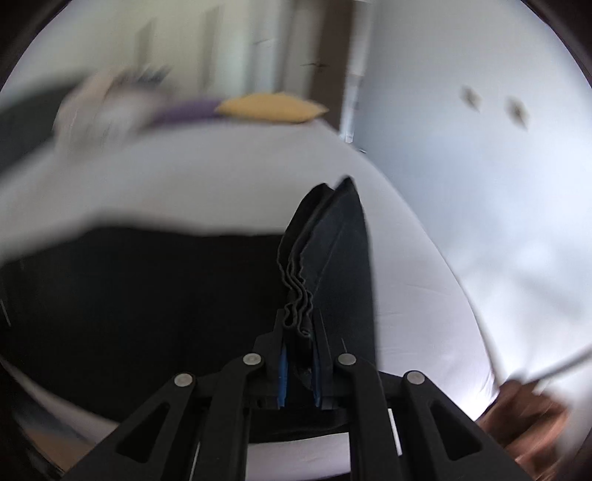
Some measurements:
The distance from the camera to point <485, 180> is 97.1 centimetres.
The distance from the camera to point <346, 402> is 6.4 centimetres.
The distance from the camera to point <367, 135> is 237.5 centimetres.
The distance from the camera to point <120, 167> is 57.6 centimetres.
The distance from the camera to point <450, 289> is 25.9 centimetres.
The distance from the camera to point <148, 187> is 44.6 centimetres.
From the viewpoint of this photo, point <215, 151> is 62.4 centimetres away.
